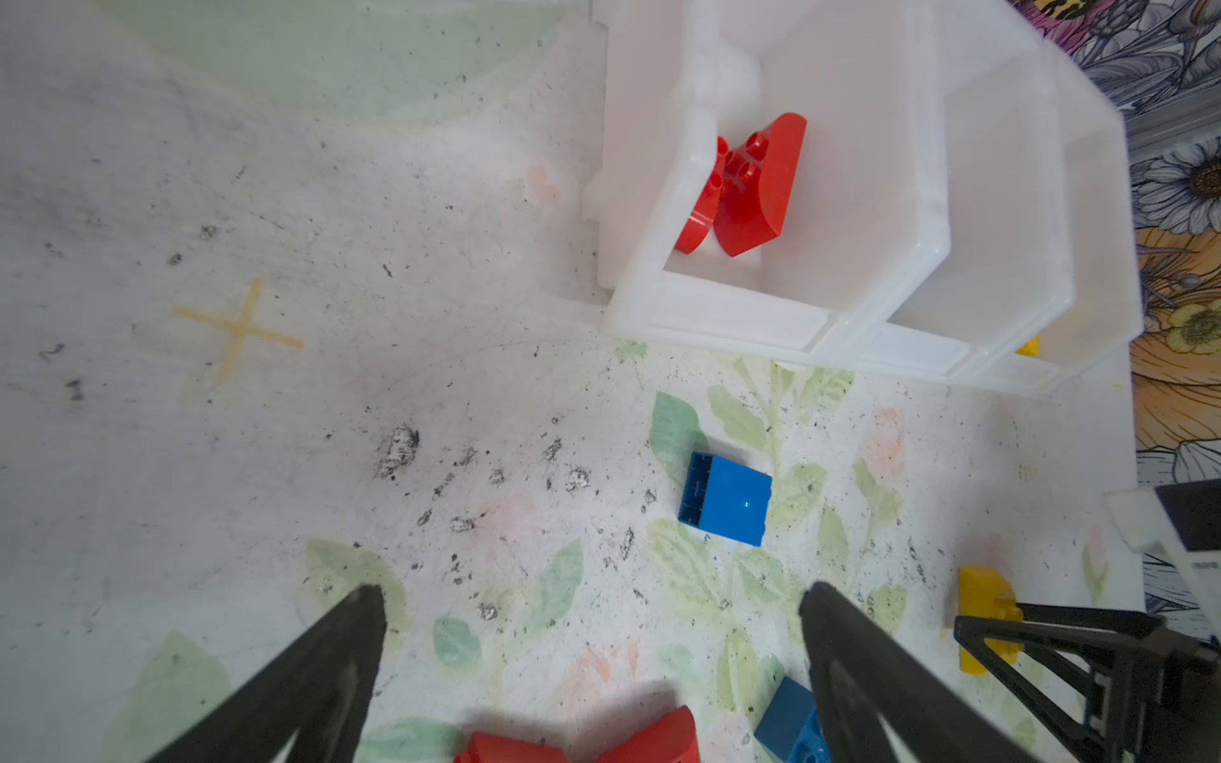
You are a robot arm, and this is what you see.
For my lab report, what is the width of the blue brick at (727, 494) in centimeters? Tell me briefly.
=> About 3.8 centimetres.
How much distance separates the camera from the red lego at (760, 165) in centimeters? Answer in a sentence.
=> It's about 19.4 centimetres away.
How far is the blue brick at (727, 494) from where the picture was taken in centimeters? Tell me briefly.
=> About 18.9 centimetres.
